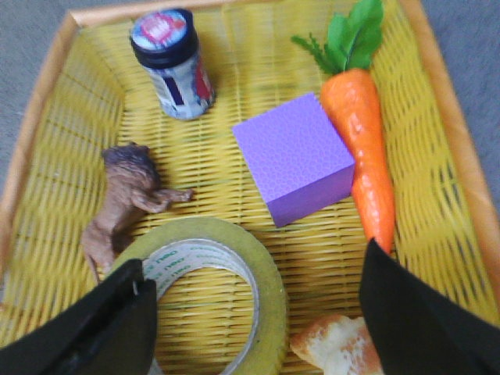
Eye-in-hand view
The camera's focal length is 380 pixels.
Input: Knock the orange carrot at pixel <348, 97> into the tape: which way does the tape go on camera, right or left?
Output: left
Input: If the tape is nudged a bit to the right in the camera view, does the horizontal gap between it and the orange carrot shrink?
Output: yes
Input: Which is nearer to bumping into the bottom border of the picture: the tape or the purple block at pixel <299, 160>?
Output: the tape
